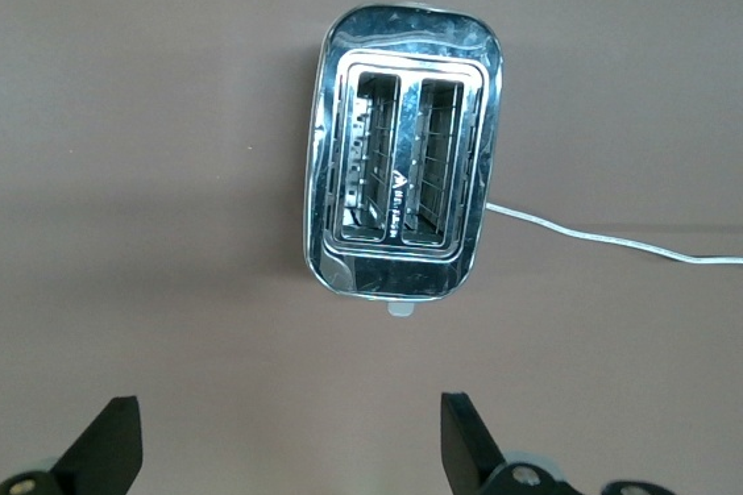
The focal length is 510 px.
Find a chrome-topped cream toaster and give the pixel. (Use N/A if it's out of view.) (402, 150)
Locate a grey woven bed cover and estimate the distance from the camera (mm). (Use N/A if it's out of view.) N/A
